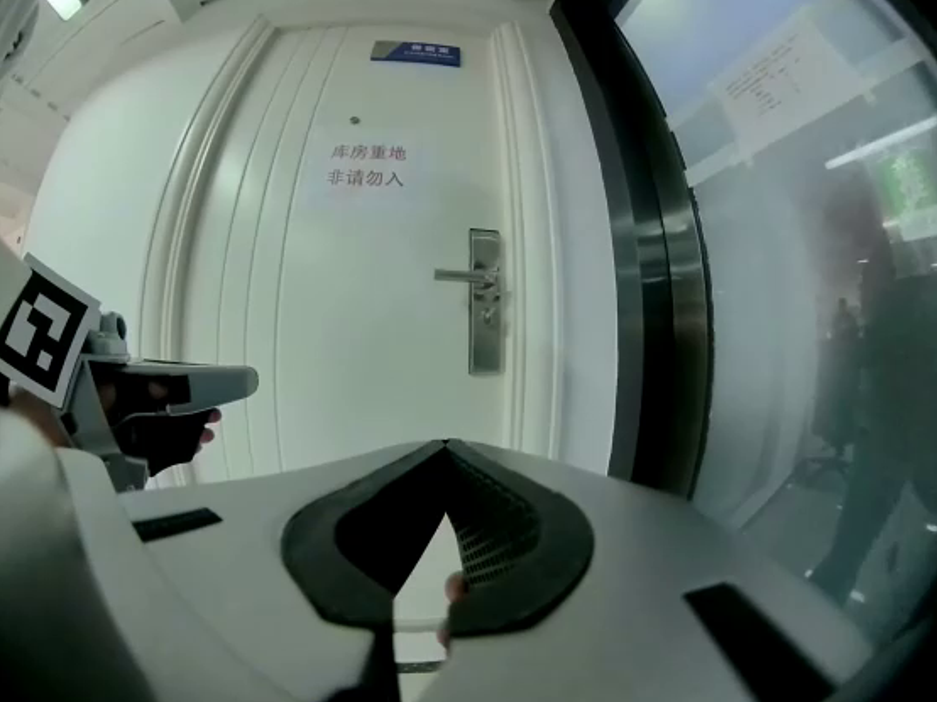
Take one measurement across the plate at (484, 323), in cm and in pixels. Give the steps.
Real size: about 31.8 cm
Edges: (469, 230), (469, 371)
Size in the image = 371 - 230 = 141 px
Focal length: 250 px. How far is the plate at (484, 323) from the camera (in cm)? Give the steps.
Depth = focal length * real size / size in the image = 250 * 31.8 / 141 = 56.4 cm
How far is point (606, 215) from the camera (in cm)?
59.6
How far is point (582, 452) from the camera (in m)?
0.535
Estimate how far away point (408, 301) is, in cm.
54.4
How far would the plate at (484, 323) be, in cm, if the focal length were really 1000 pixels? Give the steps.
Depth = focal length * real size / size in the image = 1000 * 31.8 / 141 = 225.5 cm
